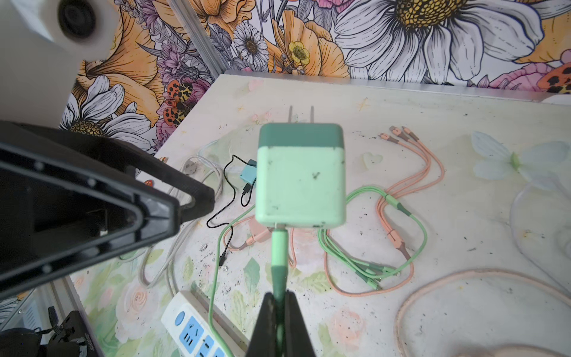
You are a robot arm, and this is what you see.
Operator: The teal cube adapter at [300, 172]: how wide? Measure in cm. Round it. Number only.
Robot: 4
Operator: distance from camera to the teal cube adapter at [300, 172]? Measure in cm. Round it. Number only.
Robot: 9
